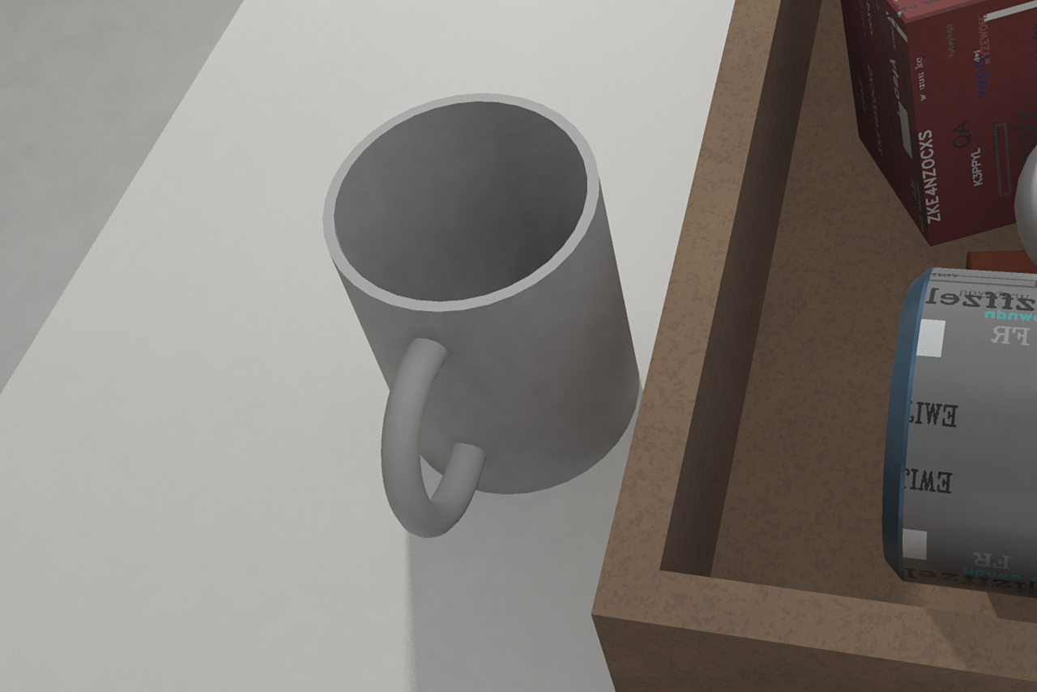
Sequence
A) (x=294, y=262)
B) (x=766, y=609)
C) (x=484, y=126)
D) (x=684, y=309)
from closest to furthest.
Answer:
(x=766, y=609), (x=684, y=309), (x=484, y=126), (x=294, y=262)

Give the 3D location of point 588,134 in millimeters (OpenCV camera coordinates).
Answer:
(24, -71, 537)

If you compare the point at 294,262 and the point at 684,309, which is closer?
the point at 684,309

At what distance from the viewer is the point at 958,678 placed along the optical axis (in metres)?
0.335

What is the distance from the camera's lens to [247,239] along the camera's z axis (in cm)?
53.7

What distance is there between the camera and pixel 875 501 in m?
0.437

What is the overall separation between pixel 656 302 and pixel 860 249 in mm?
64

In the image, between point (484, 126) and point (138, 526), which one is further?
point (138, 526)

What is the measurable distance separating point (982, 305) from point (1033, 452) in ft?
0.116

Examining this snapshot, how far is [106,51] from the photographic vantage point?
174.7 centimetres

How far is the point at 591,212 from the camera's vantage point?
0.398 meters

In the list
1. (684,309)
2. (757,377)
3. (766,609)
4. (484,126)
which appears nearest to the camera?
(766,609)

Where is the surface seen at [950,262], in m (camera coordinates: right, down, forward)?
(0.130, -0.025, 0.478)

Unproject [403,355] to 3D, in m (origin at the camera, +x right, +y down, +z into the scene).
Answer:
(-0.030, 0.002, 0.414)

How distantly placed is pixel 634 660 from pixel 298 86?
0.285 meters

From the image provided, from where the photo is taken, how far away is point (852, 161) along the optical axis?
19.94 inches

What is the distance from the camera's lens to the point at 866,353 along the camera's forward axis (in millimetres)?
465

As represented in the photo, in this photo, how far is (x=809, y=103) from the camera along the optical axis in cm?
52.4

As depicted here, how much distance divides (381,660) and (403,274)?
0.111m

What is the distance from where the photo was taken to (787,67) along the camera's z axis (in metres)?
0.479

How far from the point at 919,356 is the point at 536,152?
13.6 centimetres

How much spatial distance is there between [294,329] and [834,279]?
17.1 cm
